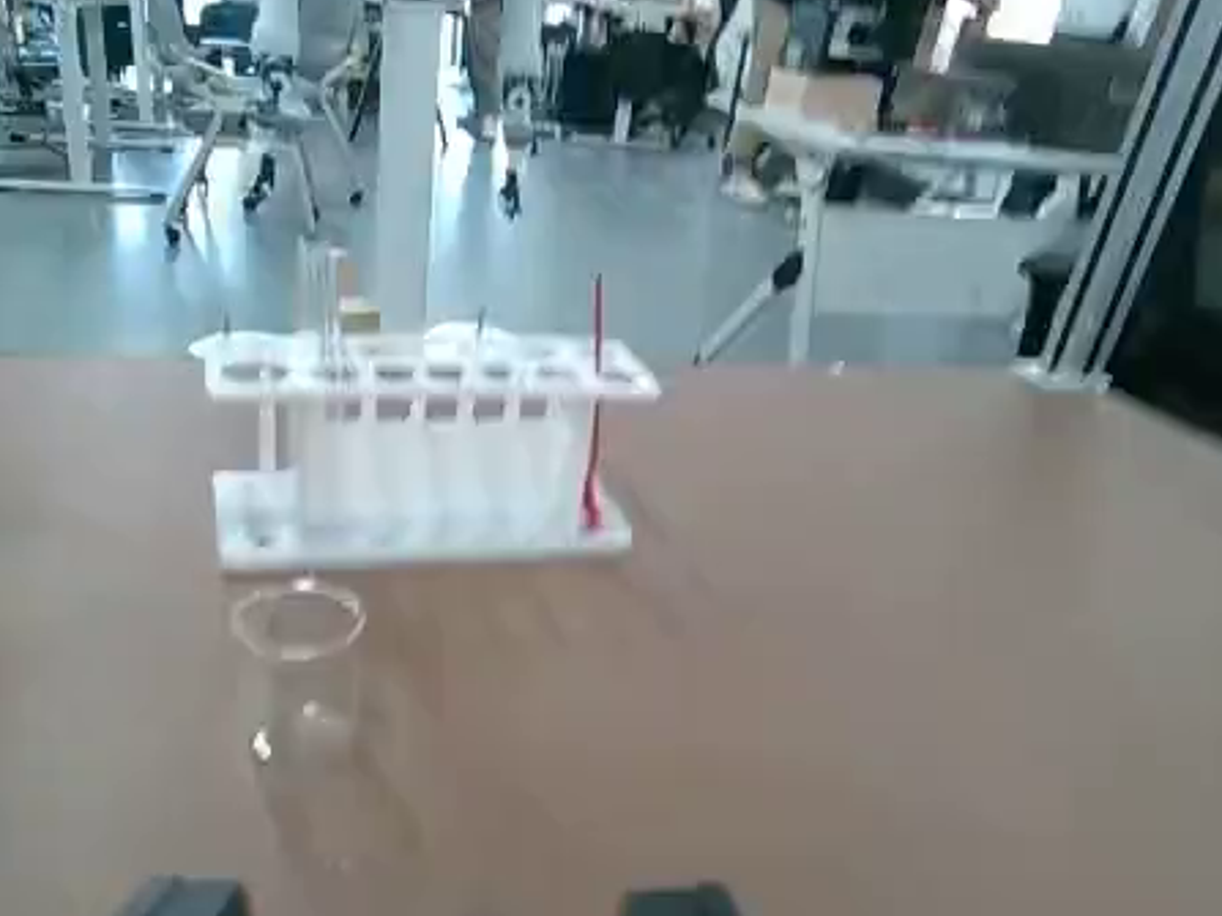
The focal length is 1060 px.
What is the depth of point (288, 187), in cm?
460.2
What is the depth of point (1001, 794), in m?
0.441
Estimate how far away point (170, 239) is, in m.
3.774
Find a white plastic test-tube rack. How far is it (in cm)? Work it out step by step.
Position in the image: (436, 447)
Endpoints: (424, 335), (430, 562)
Apparent size = √((430 - 424)² + (562 - 335)²) = 227 px
True size ≈ 11.8 cm
Depth = focal length × true size / apparent size = 1060 × 11.8 / 227 = 55.1 cm
